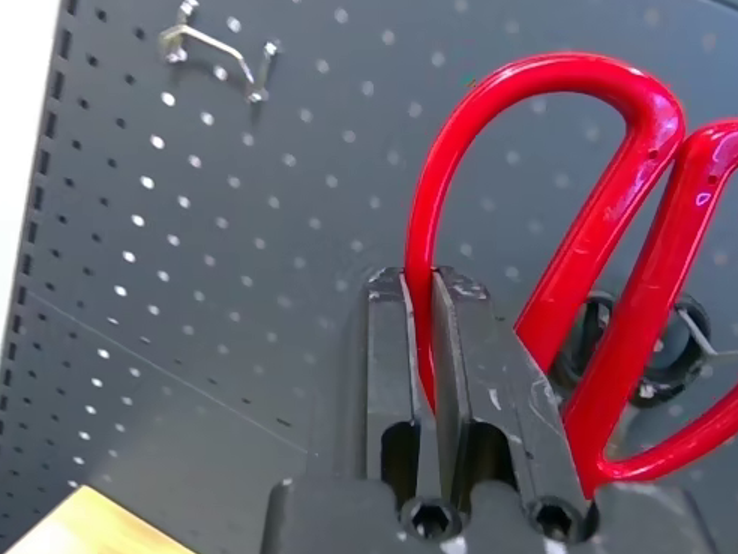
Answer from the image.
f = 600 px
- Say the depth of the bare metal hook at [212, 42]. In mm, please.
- 290 millimeters
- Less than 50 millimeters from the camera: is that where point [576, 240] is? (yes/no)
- no
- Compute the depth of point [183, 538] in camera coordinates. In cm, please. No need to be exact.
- 39 centimeters
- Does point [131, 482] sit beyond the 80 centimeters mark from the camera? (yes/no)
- no
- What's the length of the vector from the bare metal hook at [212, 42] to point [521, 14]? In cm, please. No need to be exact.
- 15 centimeters
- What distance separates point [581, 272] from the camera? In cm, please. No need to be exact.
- 11 centimeters
